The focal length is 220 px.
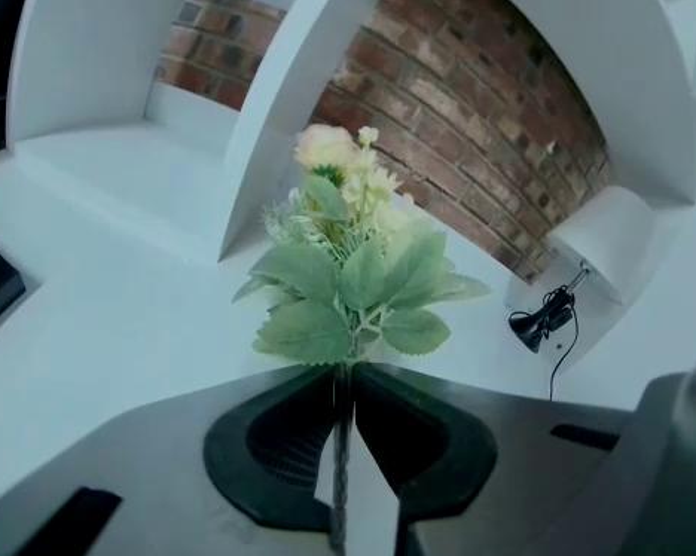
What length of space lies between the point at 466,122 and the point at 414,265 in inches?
16.33

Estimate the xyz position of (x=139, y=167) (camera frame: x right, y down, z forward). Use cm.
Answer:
(-20.7, -10.5, 15.5)

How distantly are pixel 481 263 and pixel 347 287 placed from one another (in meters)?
0.46

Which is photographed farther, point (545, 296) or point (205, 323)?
point (545, 296)

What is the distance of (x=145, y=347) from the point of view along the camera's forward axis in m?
0.09

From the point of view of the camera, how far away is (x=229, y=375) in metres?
0.10

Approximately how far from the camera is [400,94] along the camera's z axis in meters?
0.31

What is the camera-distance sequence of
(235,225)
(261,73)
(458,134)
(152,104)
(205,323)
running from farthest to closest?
(458,134) → (152,104) → (235,225) → (205,323) → (261,73)

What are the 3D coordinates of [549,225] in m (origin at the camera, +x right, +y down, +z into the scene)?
(0.561, -0.134, 0.495)

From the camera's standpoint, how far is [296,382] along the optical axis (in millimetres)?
80

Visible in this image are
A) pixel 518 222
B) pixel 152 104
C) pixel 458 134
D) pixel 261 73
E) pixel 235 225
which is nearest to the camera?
pixel 261 73

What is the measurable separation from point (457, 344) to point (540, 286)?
1.541ft

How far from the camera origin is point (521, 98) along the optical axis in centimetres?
30.8

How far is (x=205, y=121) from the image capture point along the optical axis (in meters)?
0.25

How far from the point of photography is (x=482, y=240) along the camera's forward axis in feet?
1.67

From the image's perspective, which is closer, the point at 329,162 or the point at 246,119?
the point at 246,119

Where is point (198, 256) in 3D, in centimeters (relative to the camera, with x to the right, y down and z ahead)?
(-10.7, -1.4, 14.2)

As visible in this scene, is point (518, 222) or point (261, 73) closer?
point (261, 73)

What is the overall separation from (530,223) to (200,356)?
2.294 ft

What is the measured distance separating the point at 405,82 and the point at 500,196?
0.33 metres

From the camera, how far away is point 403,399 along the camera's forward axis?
2.74 inches

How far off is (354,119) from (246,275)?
33.9 cm

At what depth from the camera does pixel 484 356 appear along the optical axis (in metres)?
0.27
